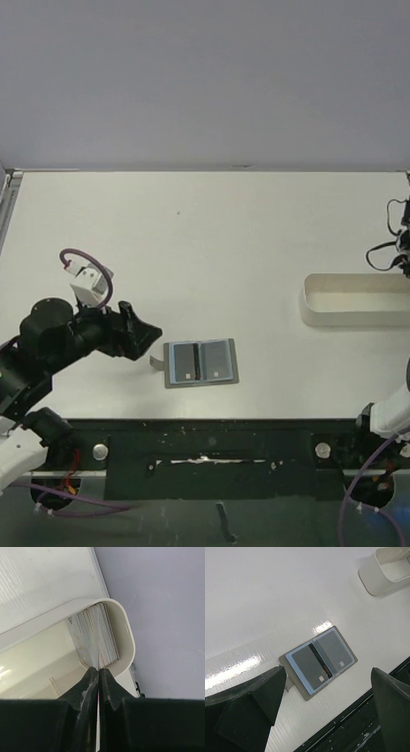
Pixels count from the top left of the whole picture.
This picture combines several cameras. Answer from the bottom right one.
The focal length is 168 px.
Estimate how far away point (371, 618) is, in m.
0.467
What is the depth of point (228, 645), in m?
0.293
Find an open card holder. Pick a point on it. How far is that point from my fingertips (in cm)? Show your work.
Where the fingertips would meet: pixel (328, 669), depth ≈ 15.0 cm
Open card holder: pixel (295, 683), depth ≈ 32.7 cm
Ahead = object depth - fingertip depth = 32.7 - 15.0 = 17.7 cm
Right of the fingertips ≈ -7.0 cm
Down from the fingertips ≈ 4.8 cm
Total distance = √(ahead² + right² + down²) = √(17.7² + (-7.0)² + 4.8²) = 19.6 cm
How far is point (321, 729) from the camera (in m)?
0.335
